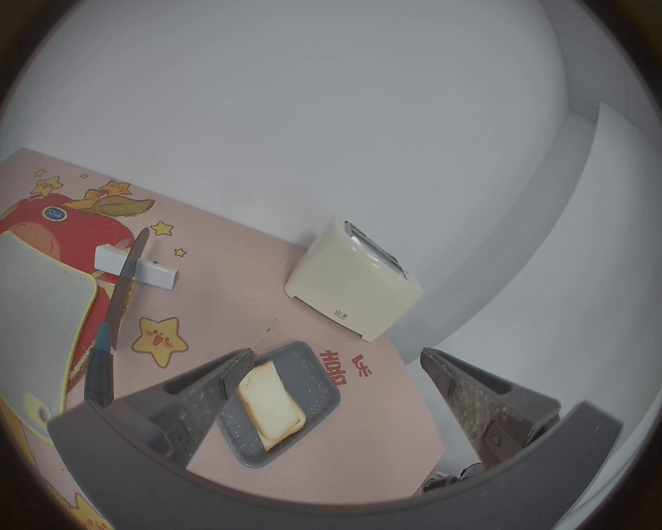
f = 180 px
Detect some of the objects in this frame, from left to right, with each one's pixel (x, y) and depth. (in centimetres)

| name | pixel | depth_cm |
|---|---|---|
| bread slice | [273, 412] | 15.6 |
| gray tray | [304, 377] | 22.3 |
| cream toaster | [344, 275] | 30.8 |

